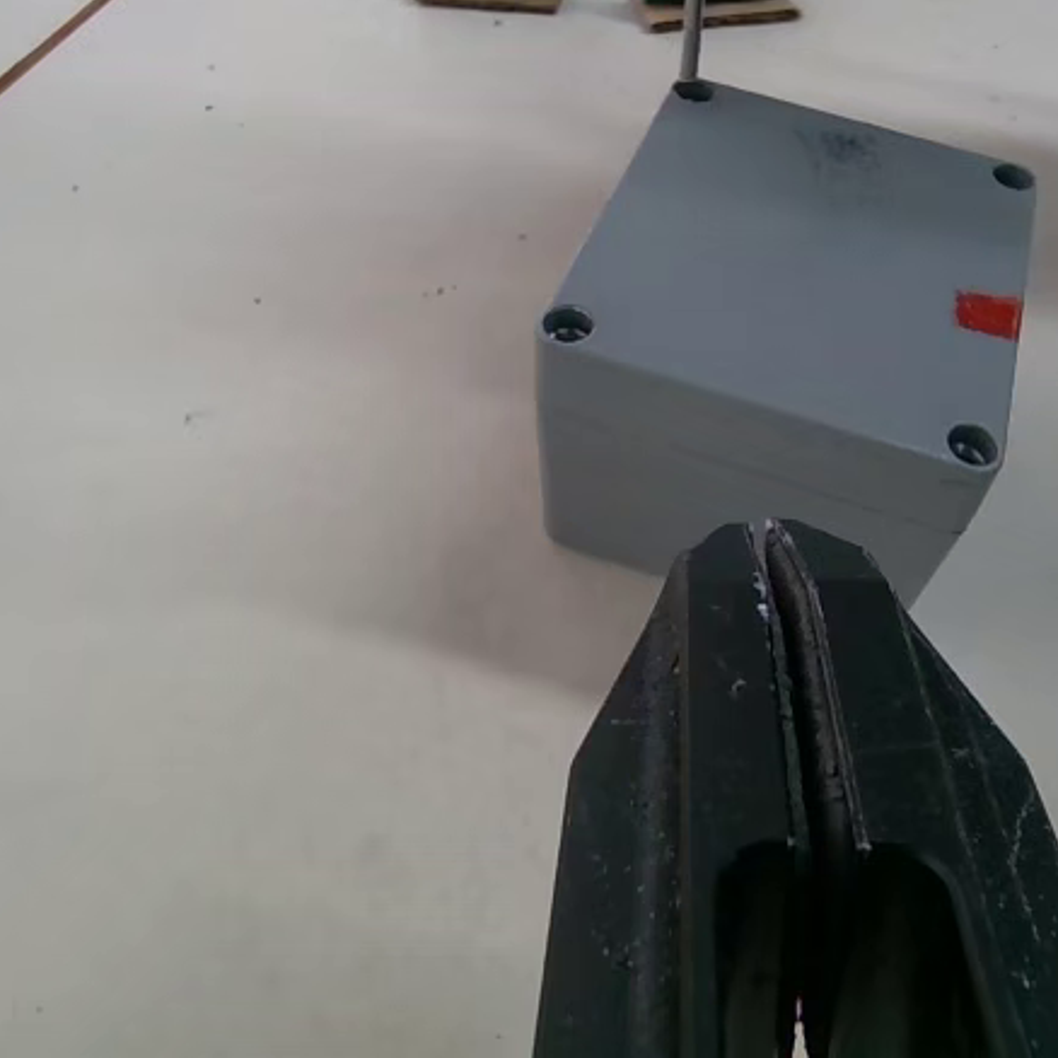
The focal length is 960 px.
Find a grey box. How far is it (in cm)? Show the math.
Pixel: (779, 332)
Endpoints: (559, 294), (1009, 416)
Span in the image = sqrt((1009 - 559)**2 + (416 - 294)**2) = 466 px
Actual span ~ 6.8 cm
Depth = focal length * actual span / span in the image = 960 * 6.8 / 466 = 14.0 cm
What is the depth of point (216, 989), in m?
0.138
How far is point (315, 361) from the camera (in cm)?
20.4
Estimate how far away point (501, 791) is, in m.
0.157
